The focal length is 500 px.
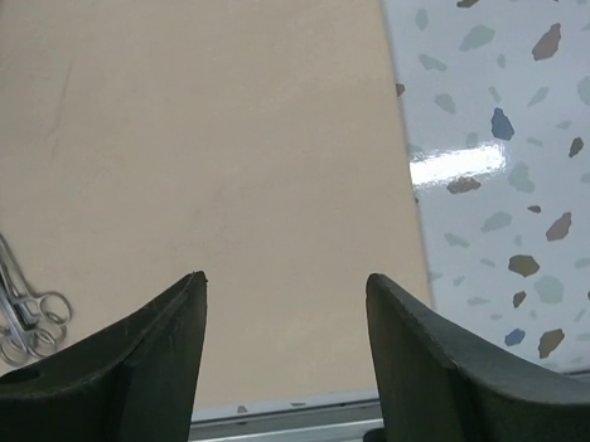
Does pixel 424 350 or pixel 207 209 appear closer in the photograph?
pixel 424 350

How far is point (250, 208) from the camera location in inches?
13.43

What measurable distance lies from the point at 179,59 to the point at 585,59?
24.7 centimetres

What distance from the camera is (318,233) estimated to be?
34.4cm

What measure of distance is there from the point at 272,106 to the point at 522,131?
0.158m

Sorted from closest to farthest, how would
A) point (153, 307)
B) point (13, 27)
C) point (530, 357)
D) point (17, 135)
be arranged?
point (153, 307), point (13, 27), point (17, 135), point (530, 357)

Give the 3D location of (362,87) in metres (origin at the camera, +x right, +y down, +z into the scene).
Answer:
(0.042, -0.083, 0.310)

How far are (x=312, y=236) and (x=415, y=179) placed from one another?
0.079 m

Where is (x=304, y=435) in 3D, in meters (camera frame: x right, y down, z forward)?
(0.008, 0.176, 0.404)

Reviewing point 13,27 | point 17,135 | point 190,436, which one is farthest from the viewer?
point 190,436

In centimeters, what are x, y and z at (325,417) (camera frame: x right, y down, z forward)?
(2.5, 15.8, 39.7)

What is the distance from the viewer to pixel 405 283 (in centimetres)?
35.1

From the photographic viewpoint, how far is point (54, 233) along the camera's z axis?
1.181ft

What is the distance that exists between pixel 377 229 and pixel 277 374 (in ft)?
0.461

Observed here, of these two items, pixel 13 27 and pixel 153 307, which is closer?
pixel 153 307

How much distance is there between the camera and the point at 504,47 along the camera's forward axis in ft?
0.975

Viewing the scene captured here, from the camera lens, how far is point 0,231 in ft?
1.192

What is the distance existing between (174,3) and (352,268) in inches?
8.18

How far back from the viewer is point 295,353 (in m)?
0.377

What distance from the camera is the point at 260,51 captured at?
1.008ft

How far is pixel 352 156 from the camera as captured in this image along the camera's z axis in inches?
12.78

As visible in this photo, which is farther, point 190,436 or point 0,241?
point 190,436

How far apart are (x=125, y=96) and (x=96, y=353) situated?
27.1 cm
